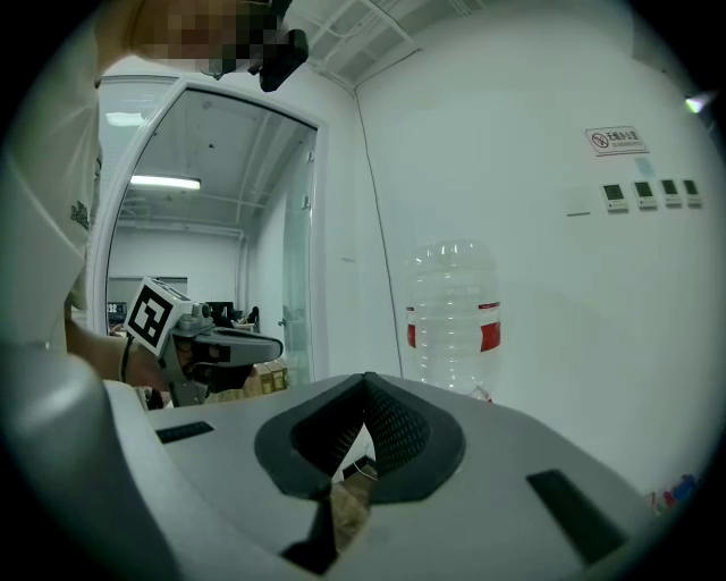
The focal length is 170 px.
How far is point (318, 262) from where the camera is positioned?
32.56 inches

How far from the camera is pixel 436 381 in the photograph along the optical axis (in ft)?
1.192

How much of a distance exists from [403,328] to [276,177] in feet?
10.979

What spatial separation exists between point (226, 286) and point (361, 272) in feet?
12.831

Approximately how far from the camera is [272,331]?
2.469 metres

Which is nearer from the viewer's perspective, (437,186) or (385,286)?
(437,186)

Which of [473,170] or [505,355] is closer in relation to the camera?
[505,355]

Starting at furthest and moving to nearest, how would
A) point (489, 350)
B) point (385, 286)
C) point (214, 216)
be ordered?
point (214, 216)
point (385, 286)
point (489, 350)

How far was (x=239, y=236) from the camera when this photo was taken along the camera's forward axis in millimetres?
3410

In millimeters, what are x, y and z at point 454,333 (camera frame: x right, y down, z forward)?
(190, 92, 330)

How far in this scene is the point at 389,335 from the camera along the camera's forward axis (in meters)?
0.807

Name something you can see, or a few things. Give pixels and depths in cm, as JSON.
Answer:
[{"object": "bottle", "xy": [454, 312], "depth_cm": 33.5}]

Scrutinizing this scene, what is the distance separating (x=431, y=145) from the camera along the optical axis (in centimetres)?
62.3

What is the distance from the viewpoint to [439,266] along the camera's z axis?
1.175 ft

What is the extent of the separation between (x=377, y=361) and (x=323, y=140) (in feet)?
4.480

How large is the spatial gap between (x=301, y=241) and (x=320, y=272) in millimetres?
273

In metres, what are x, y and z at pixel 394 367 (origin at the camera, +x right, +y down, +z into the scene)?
(0.147, 0.378, 0.783)

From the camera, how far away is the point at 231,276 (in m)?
3.396
